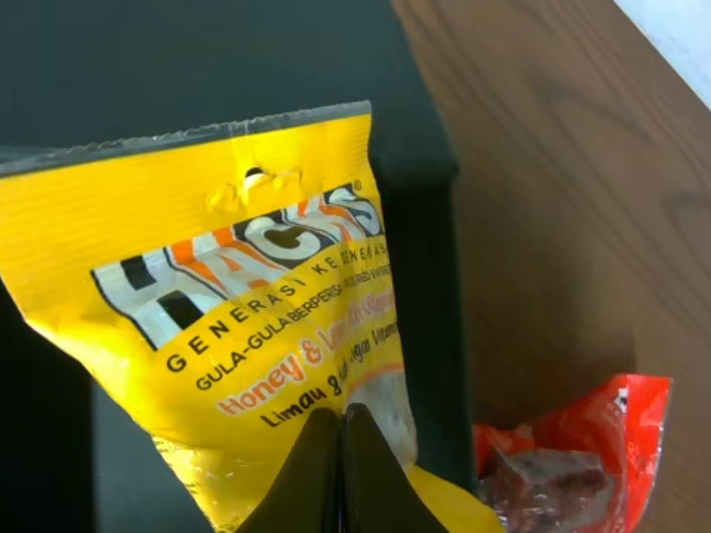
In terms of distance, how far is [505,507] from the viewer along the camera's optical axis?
9.53 inches

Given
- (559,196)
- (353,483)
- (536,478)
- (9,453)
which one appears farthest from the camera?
(559,196)

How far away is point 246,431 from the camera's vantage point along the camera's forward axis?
9.0 centimetres

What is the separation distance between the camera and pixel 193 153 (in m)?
0.098

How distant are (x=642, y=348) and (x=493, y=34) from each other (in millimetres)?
236

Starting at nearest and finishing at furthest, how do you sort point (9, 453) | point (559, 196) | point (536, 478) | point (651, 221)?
point (9, 453) < point (536, 478) < point (559, 196) < point (651, 221)

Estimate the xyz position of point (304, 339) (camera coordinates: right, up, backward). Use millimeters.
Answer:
(-10, -15, -96)

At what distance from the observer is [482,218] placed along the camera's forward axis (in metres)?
0.302

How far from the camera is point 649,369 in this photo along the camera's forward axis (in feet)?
1.107

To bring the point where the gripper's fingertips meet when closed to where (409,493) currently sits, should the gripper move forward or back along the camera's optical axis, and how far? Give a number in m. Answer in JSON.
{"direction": "back", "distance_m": 0.032}

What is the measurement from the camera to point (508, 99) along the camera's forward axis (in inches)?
12.55

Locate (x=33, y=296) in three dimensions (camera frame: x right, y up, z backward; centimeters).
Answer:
(-5.9, -0.6, -8.5)

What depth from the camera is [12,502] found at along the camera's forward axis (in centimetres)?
19.7

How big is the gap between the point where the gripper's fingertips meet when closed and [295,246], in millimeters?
42

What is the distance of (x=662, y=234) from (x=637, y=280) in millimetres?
44

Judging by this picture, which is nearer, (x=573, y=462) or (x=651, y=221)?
(x=573, y=462)

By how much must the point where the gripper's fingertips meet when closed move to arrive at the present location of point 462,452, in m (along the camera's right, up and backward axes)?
(0.047, -0.041, -0.101)

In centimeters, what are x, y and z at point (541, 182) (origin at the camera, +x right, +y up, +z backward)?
(12.2, 5.5, -32.1)

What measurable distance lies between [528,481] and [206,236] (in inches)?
8.49

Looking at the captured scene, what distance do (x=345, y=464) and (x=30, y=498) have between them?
204 mm

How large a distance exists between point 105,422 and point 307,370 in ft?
0.567

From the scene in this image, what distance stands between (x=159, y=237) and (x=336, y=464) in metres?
0.057

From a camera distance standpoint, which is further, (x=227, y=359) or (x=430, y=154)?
(x=430, y=154)

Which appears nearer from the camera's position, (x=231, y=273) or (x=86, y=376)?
(x=231, y=273)

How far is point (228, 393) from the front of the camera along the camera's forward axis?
3.52 inches

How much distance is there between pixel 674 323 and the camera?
0.350m

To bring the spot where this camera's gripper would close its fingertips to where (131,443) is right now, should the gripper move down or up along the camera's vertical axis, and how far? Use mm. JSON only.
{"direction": "down", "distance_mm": 49}
